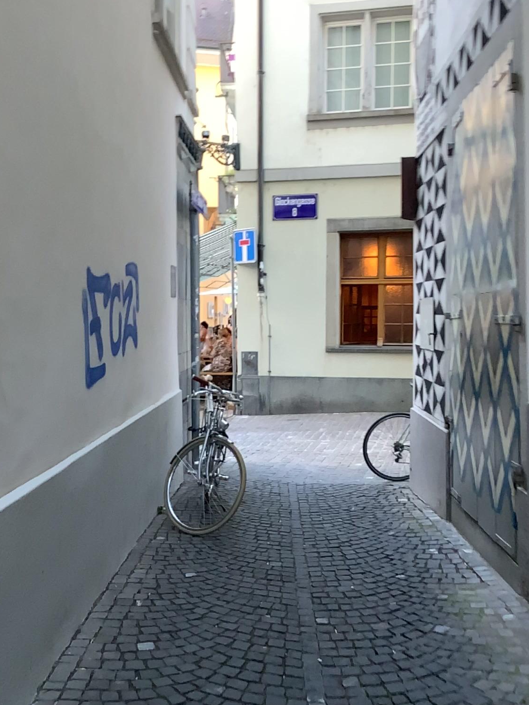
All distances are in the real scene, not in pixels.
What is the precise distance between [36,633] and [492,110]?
11.2 feet

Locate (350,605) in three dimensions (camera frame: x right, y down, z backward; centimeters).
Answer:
(43, 125, -369)

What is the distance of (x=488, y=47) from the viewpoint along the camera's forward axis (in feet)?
13.5

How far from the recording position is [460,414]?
4.95m

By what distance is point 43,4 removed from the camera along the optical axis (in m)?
2.94

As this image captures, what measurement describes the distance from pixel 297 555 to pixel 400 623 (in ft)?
3.72

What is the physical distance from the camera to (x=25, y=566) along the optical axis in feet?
8.46

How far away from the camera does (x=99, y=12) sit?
12.8ft

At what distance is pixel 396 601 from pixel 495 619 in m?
0.50

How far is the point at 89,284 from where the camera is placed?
12.0ft

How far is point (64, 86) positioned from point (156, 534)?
2839mm

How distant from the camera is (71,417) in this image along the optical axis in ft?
11.0

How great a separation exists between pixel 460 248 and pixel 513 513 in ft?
6.39

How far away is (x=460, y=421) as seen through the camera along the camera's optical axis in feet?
16.3

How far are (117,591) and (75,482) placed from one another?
79 centimetres

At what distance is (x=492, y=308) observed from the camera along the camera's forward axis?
4.21 m

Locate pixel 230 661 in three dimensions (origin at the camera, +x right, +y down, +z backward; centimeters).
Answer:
(-14, 126, -303)

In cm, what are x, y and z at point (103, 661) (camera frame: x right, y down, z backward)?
(-64, 122, -292)
